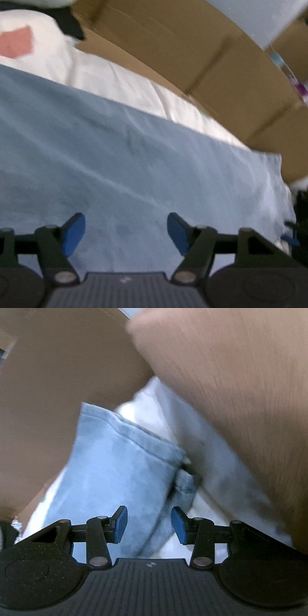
Distance of the white bedsheet at (116, 82) from the lens?
Answer: 341 mm
Find the distance between point (18, 199) and the camera.
Answer: 167 mm
Which is closer to where the photo was taken from, point (102, 133) or point (203, 87)?
Answer: Point (102, 133)
How far are point (149, 119) and point (156, 5) from each other?
Answer: 269 mm
